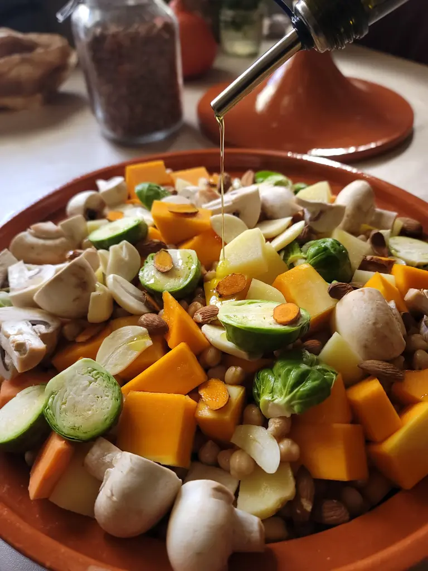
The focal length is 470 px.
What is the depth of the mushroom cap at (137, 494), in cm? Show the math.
Edge pixels: (151, 461), (115, 536)
True size ≈ 3.2 cm
Apparent size = √((151 - 115)² + (536 - 461)²) = 83 px
Distance from the camera = focal length × true size / apparent size = 470 × 3.2 / 83 = 18.1 cm
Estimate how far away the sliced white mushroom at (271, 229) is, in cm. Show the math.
Edge pixels: (255, 226), (292, 221)
True size ≈ 2.3 cm
Apparent size = √((292 - 255)² + (226 - 221)²) = 37 px
Distance from the camera = focal length × true size / apparent size = 470 × 2.3 / 37 = 29.2 cm
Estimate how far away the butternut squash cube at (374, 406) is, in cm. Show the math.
Edge pixels: (359, 382), (388, 437)
True size ≈ 2.7 cm
Apparent size = √((388 - 359)² + (437 - 382)²) = 62 px
Distance from the camera = focal length × true size / apparent size = 470 × 2.7 / 62 = 20.5 cm
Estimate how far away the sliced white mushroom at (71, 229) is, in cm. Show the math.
Edge pixels: (63, 220), (79, 247)
True size ≈ 2.2 cm
Apparent size = √((79 - 63)² + (247 - 220)²) = 31 px
Distance from the camera = focal length × true size / apparent size = 470 × 2.2 / 31 = 33.4 cm
